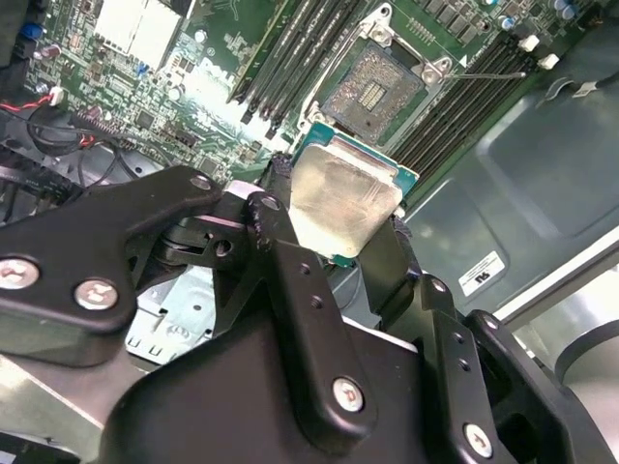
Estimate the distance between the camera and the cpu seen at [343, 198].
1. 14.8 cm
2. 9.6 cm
1
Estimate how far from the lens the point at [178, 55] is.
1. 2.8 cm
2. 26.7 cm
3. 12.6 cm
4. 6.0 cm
2
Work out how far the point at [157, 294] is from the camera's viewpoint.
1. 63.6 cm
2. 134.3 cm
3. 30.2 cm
3
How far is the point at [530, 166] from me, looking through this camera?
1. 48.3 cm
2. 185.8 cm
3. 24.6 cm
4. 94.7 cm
3
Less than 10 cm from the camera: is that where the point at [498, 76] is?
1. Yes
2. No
2
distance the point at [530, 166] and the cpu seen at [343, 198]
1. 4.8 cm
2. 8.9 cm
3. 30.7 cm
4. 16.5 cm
4
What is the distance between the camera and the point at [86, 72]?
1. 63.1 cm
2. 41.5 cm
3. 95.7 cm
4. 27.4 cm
4
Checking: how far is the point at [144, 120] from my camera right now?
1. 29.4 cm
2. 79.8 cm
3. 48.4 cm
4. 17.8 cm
1
